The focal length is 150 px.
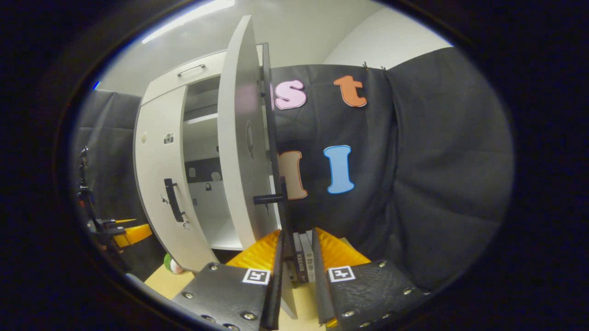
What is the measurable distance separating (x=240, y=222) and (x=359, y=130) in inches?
19.44

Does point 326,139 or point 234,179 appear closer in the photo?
point 234,179

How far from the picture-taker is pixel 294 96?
502mm

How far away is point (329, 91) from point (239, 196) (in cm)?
55.5

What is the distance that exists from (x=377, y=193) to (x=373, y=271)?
50.8 cm

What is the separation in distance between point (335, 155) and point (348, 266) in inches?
17.56

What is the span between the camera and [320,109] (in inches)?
19.22

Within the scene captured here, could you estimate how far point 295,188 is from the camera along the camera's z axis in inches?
19.35

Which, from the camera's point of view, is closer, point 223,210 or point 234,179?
point 234,179

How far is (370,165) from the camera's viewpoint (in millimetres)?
470

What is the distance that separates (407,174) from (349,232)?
13.30 inches

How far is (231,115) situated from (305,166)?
1.328 feet

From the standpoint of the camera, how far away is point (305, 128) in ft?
1.610

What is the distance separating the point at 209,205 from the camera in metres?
0.390

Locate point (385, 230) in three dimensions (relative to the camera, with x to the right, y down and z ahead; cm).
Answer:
(39.0, 30.2, 50.8)

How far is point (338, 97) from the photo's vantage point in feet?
1.579

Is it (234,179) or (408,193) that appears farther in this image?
(408,193)

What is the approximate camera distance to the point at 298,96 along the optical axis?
0.501 m

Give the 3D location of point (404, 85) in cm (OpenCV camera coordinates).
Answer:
(44.5, -38.8, 38.5)

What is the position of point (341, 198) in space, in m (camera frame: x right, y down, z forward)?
(0.160, 0.118, 0.494)

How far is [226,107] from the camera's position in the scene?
0.093 meters
